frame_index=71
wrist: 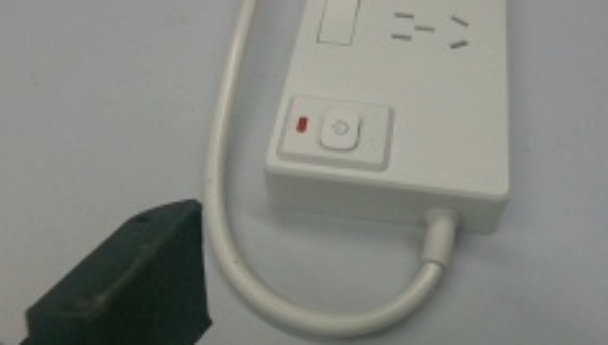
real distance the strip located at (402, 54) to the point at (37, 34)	6.6 in.
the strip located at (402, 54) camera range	8.5 in.
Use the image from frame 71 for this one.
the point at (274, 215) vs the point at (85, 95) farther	The point at (85, 95).
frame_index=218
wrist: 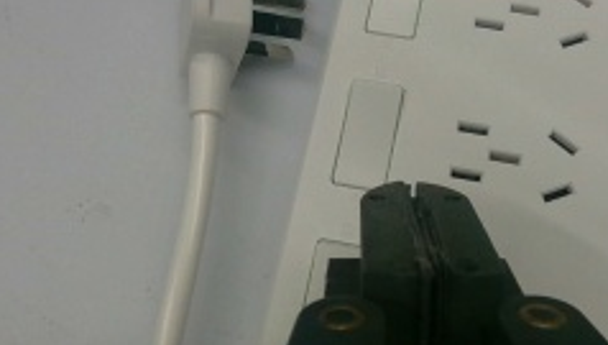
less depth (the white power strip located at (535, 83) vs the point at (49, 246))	The white power strip located at (535, 83).
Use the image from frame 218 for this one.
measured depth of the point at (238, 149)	6.8 in.
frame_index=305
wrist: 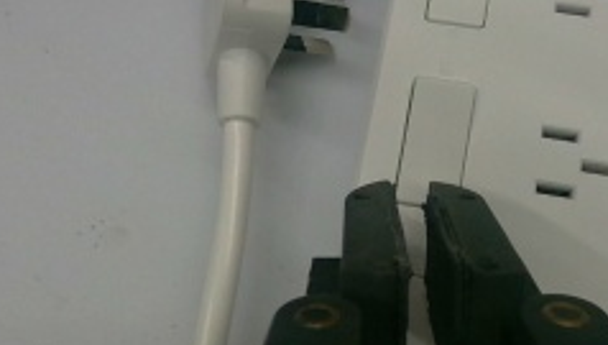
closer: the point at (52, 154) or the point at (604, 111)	The point at (604, 111).
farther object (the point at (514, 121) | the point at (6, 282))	The point at (6, 282).
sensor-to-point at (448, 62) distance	4.9 in.
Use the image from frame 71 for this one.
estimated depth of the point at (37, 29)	10.6 in.
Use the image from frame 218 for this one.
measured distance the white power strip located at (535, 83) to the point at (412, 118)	1.3 in.
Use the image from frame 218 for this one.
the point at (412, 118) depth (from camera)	5.6 in.
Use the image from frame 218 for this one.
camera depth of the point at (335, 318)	2.6 in.
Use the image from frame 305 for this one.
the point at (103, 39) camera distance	6.7 in.
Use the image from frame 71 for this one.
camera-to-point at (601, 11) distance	10.3 in.
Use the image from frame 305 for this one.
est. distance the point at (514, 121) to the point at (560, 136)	0.4 in.
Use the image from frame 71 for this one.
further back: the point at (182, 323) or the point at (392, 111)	The point at (392, 111).
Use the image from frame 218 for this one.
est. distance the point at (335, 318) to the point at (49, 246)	5.2 in.
